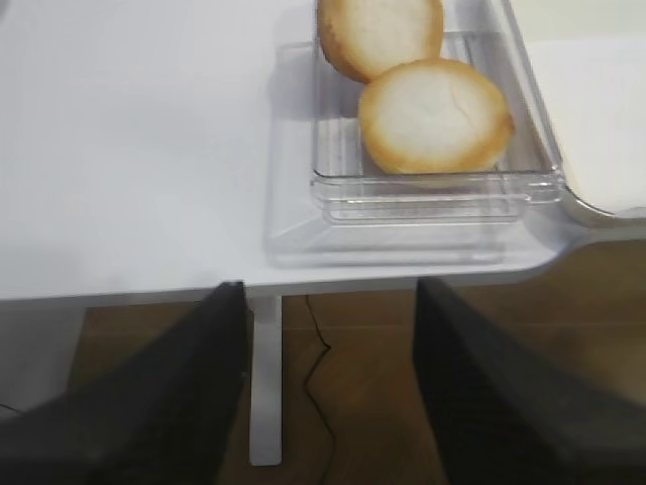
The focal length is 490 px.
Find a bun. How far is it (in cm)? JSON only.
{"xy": [434, 116], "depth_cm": 30.7}
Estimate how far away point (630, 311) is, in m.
1.141
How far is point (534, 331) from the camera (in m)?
1.138
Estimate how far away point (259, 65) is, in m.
0.397
